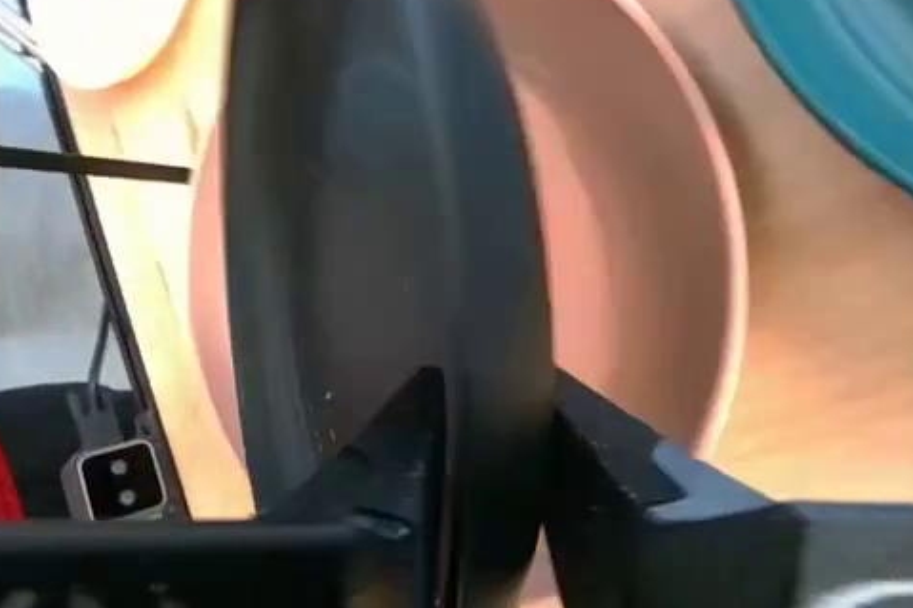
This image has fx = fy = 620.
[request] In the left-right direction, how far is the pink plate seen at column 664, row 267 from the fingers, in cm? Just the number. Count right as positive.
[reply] +5.0
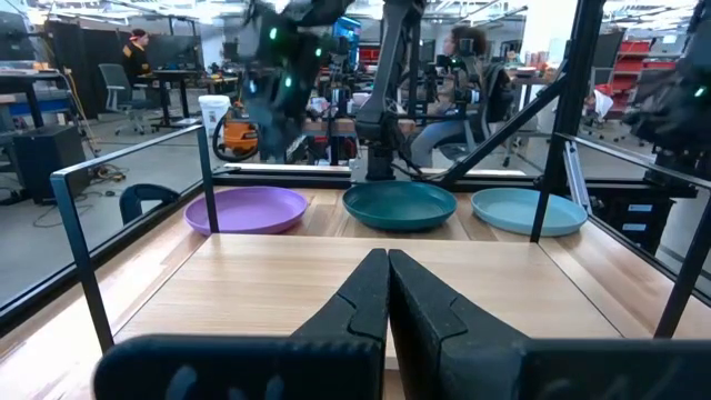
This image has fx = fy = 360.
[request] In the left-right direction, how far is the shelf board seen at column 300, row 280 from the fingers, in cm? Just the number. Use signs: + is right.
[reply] -8.0
